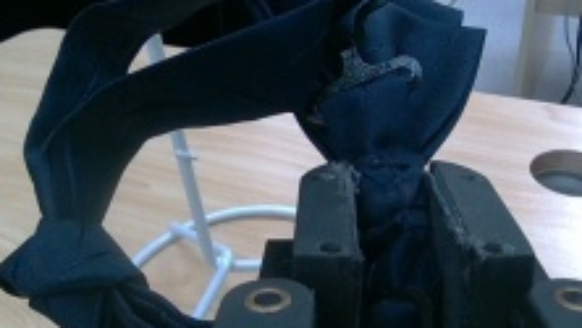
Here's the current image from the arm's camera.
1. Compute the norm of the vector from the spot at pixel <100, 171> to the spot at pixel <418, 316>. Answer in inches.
roughly 3.4 inches
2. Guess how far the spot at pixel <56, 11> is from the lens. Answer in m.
roughly 1.414 meters
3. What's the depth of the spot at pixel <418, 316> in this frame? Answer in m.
roughly 0.090 meters
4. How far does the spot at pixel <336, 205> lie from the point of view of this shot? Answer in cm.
roughly 9.0 centimeters
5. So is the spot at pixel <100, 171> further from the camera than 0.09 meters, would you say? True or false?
true
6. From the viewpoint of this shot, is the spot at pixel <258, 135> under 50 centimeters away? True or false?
true
